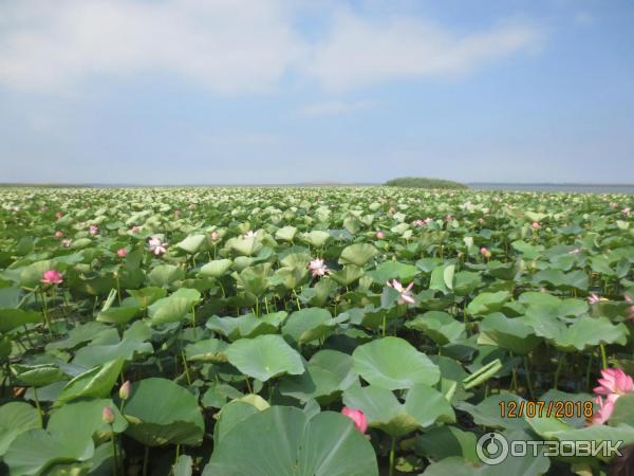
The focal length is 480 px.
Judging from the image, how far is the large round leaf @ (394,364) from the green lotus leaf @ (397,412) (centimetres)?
48.4 centimetres.
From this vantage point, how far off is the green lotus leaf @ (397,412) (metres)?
1.882 metres.
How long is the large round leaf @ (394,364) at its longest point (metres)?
0.432 metres.
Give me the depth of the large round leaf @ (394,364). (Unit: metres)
2.358 metres.
